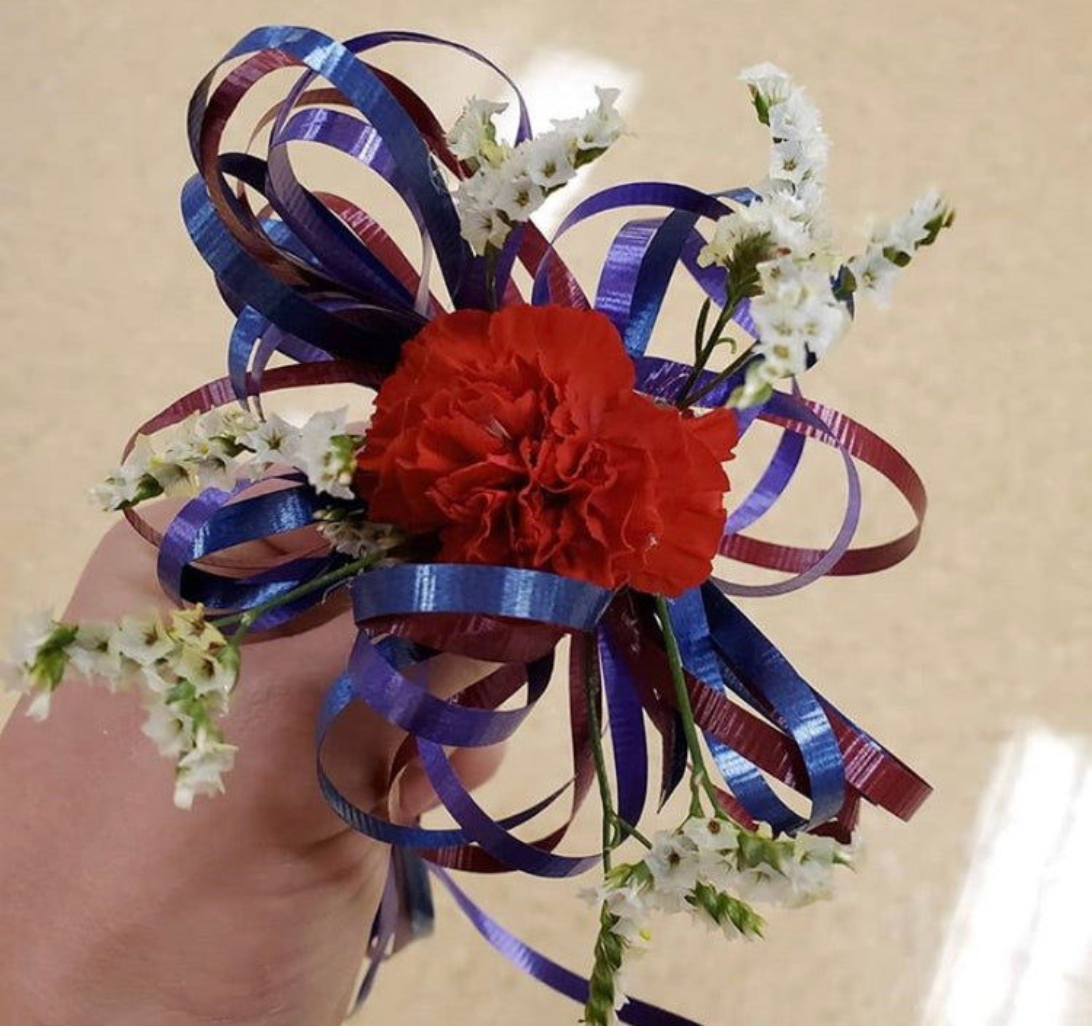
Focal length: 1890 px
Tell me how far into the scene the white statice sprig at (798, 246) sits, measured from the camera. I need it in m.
0.309 metres
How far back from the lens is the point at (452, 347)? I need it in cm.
33.0 centimetres
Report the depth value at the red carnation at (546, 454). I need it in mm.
311 millimetres
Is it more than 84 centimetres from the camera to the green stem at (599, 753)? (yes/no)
no
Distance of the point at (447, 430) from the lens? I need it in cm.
31.3 centimetres
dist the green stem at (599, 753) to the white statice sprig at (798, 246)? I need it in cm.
9.6 centimetres
